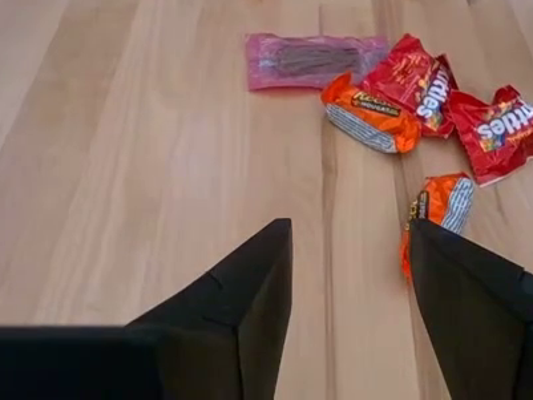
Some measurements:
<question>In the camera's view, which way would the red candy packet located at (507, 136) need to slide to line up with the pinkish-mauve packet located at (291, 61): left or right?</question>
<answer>left</answer>
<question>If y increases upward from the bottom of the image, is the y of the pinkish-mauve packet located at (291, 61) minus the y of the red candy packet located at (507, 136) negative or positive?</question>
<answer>positive</answer>
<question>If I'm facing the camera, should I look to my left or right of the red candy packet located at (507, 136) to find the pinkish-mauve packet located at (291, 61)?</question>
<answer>right</answer>
